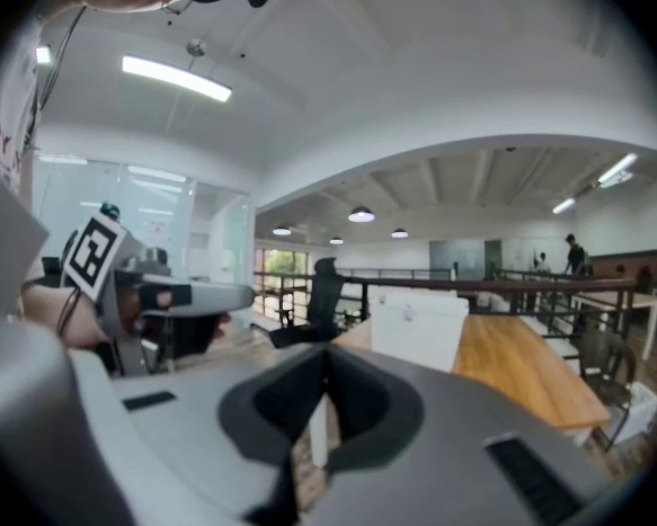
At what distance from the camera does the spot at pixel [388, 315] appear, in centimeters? 59.5 cm
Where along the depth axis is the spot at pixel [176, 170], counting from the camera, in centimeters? 175.9 cm
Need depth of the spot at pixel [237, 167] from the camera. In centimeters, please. 249.3 cm
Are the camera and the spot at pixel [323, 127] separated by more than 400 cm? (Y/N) N
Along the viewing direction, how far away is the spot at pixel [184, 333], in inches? 5.5 in
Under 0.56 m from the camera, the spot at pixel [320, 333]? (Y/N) N
